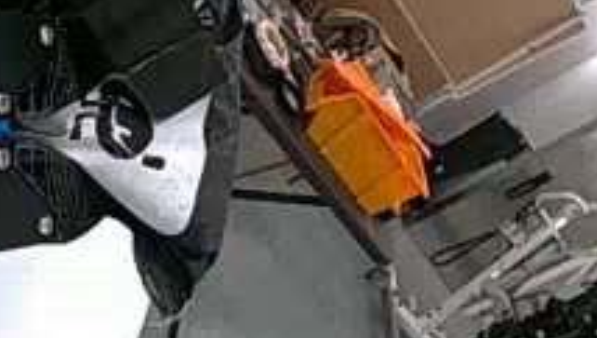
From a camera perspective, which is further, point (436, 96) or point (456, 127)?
point (456, 127)

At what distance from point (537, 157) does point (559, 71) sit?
0.707 meters

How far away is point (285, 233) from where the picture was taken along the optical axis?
112.29 inches

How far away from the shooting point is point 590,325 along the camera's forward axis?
2719 mm

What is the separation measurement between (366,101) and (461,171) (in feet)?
12.507

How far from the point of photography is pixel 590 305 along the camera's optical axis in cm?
267.8

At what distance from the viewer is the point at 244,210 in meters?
2.615

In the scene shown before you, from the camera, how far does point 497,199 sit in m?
4.895

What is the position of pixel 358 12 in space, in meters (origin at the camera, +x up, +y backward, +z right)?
(0.836, -3.177, 0.320)

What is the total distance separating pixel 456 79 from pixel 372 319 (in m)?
1.492

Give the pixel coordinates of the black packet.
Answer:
(171, 163)

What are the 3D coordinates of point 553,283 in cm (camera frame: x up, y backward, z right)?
(-82.2, -439.6, 184.5)

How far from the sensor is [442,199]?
487.6cm

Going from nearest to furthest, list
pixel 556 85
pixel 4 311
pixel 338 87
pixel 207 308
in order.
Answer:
pixel 4 311, pixel 338 87, pixel 207 308, pixel 556 85

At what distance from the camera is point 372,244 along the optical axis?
1.434 metres

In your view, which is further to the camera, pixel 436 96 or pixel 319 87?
pixel 436 96

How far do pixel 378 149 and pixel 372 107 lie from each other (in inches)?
3.74

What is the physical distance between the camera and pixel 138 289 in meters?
0.611
